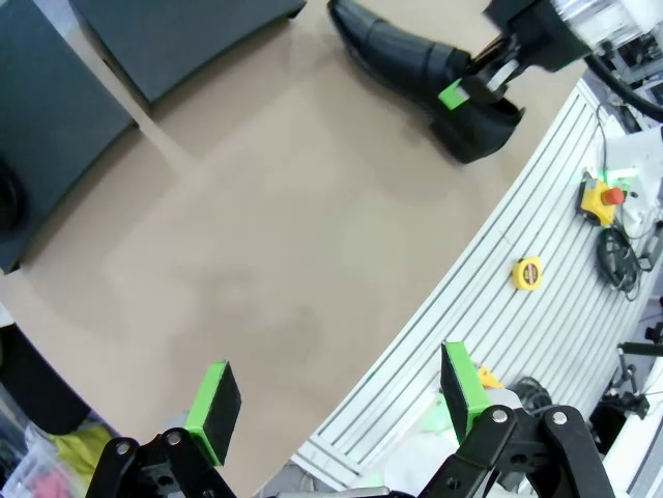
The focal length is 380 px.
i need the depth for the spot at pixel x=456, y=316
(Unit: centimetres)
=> 61.8
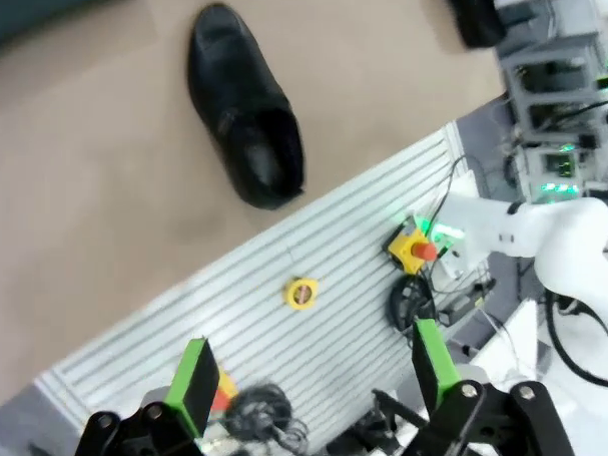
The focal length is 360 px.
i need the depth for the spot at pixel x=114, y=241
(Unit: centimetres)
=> 39.7
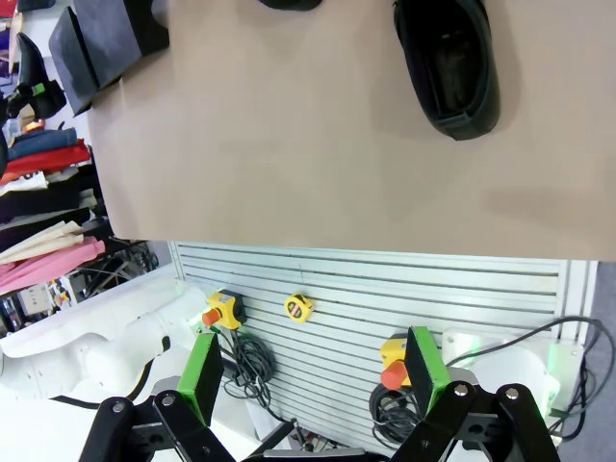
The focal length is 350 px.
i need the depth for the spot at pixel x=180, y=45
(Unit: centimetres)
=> 51.2
